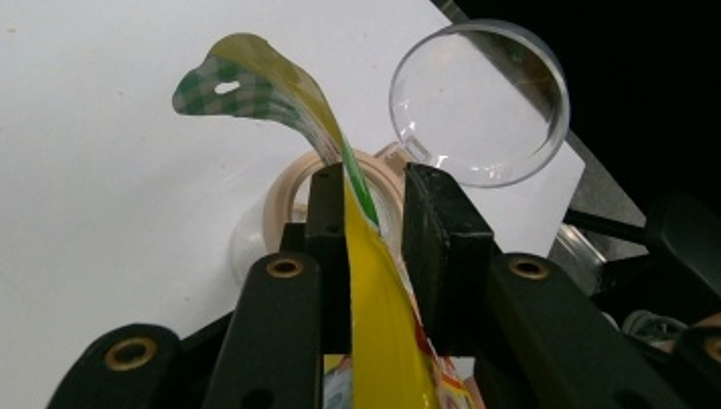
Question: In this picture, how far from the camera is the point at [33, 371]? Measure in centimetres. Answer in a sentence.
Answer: From the viewpoint of this photo, the point at [33, 371] is 20.8 centimetres away.

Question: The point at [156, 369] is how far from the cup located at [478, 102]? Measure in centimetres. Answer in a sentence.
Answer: Taking depth into account, the cup located at [478, 102] and the point at [156, 369] are 18.4 centimetres apart.

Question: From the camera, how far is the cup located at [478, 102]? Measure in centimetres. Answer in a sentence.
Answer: From the lens, the cup located at [478, 102] is about 20.6 centimetres away.

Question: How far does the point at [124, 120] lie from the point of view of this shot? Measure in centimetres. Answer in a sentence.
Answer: The estimated depth of the point at [124, 120] from the camera is 26.3 centimetres.

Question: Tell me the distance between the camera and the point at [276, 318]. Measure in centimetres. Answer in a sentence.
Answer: The point at [276, 318] sits 6.2 centimetres from the camera.

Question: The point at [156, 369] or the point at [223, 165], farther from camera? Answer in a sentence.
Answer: Between the point at [156, 369] and the point at [223, 165], the more distant from the lens is the point at [223, 165].

